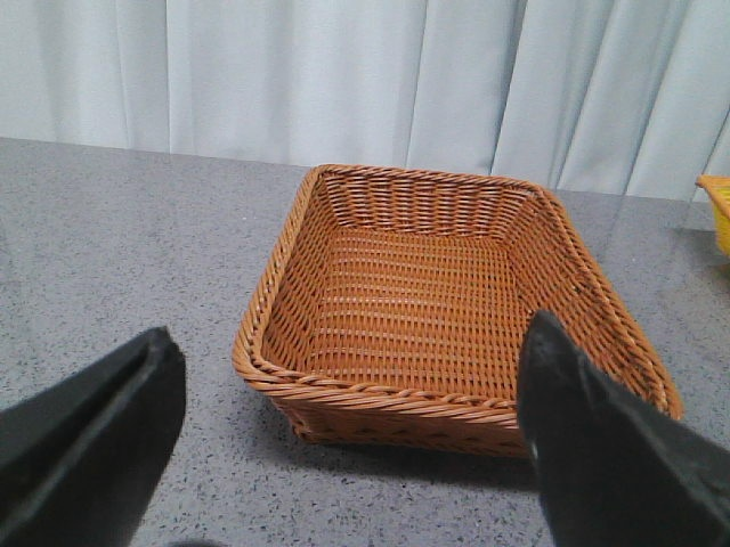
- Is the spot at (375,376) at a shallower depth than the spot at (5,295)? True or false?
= True.
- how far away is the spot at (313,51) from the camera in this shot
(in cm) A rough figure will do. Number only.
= 69
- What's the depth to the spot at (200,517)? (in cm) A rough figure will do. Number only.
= 28
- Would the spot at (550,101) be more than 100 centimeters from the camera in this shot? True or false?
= False.
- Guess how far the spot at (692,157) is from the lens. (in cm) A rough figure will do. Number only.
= 74
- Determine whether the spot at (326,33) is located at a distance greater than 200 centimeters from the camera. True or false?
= False.
